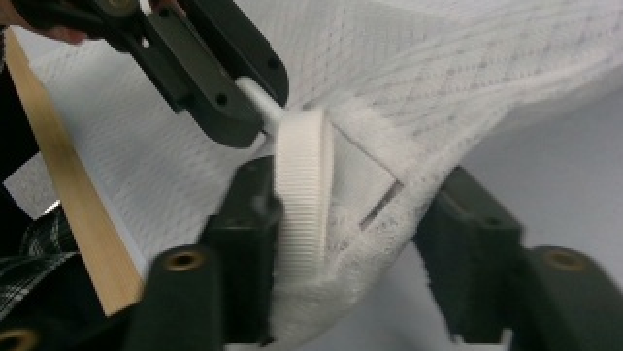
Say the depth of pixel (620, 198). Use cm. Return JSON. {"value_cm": 13.6}
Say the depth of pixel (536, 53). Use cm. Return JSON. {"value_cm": 13.1}
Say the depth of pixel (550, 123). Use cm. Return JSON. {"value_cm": 15.6}
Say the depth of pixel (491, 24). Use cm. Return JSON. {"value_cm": 14.0}
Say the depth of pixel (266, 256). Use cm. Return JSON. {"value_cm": 7.4}
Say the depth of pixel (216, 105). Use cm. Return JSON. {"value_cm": 10.9}
